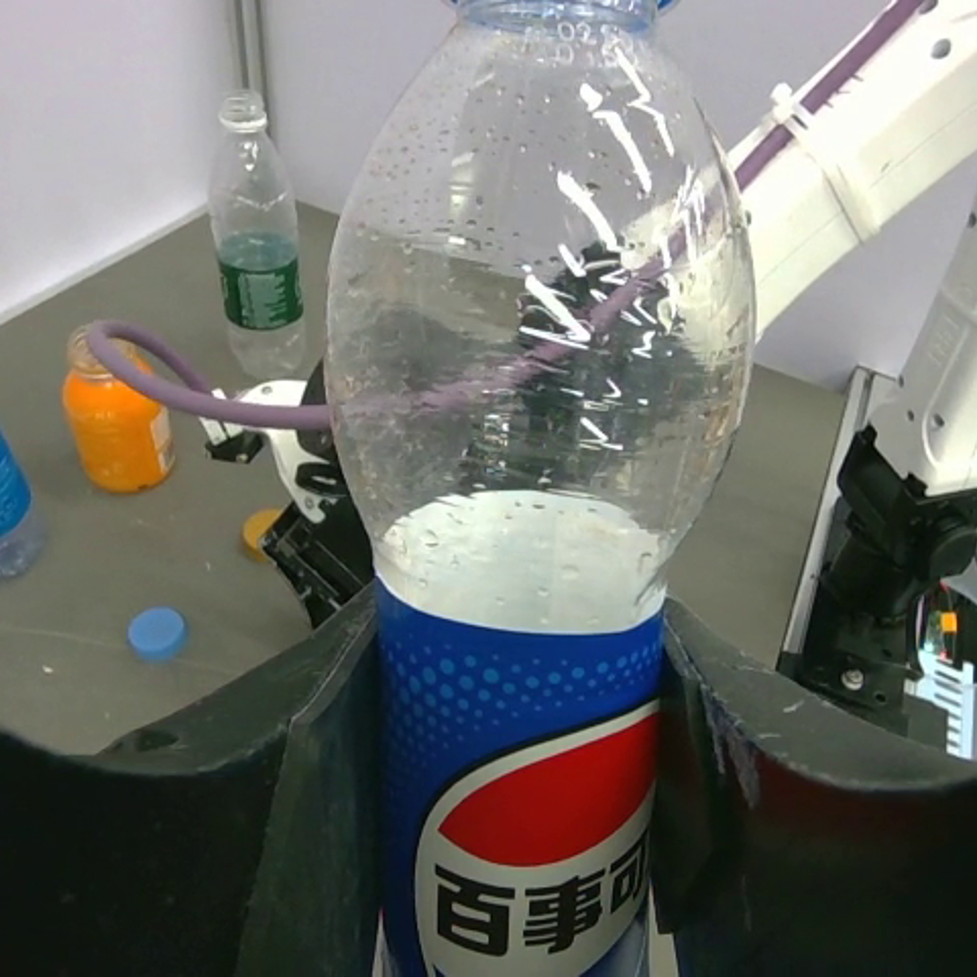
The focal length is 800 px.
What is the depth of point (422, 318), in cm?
8.8
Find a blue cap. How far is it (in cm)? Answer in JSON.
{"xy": [159, 631], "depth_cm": 48.9}
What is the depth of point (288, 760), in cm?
7.3
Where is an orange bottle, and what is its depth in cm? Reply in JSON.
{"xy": [119, 426], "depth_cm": 53.2}
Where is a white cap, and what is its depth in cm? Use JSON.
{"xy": [245, 106], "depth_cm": 54.5}
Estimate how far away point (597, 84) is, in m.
0.086
